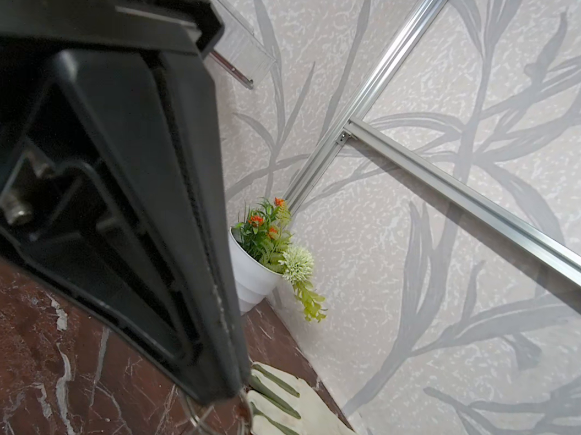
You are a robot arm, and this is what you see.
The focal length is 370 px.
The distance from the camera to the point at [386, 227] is 75.4cm.
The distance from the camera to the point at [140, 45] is 8.3cm.
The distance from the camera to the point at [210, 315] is 8.6cm.
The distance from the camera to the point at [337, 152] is 87.1cm.
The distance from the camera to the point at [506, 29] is 72.7cm.
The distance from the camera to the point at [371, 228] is 77.1cm.
